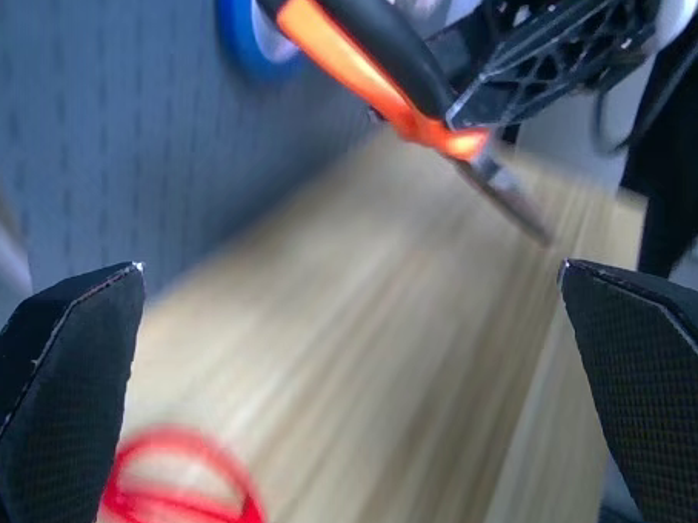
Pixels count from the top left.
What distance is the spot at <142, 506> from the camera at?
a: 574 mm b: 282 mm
b: 282 mm
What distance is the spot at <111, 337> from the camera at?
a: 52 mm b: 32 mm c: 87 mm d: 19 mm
c: 87 mm
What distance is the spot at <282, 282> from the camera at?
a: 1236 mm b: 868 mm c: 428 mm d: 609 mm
c: 428 mm
